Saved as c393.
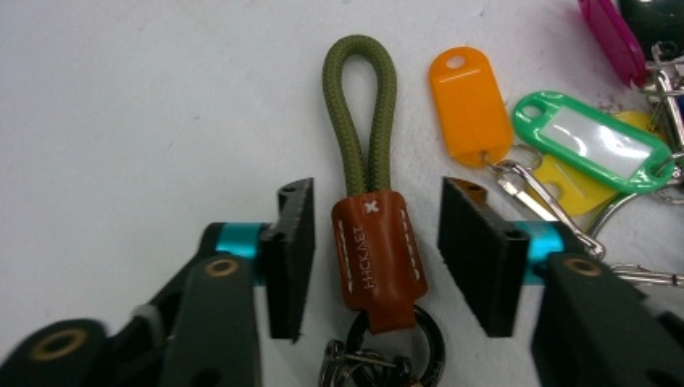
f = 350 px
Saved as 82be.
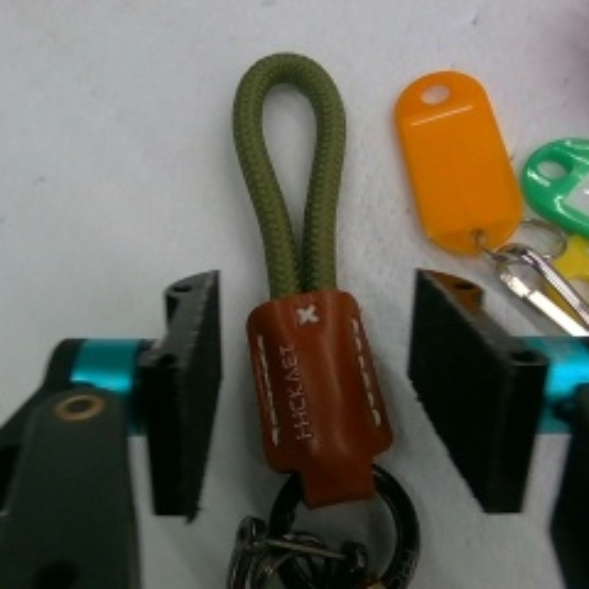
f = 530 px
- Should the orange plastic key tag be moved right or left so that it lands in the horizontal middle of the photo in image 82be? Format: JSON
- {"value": "left"}
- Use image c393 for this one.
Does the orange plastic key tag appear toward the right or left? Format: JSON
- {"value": "right"}
